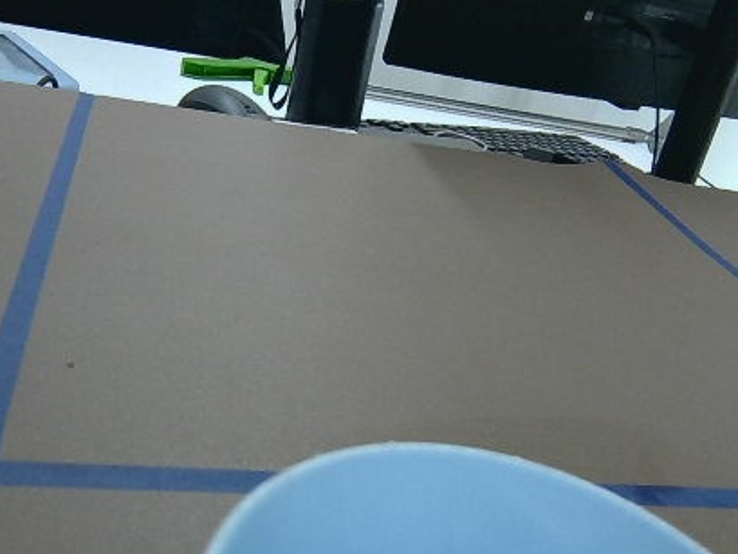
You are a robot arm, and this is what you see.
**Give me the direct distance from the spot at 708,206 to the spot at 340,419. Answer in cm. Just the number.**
46.1

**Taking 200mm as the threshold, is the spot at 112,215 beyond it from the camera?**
Yes

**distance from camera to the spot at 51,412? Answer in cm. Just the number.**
25.2

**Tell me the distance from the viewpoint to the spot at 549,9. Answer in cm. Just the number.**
74.8

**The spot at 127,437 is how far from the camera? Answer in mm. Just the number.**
248

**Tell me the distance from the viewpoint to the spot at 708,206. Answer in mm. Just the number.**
645

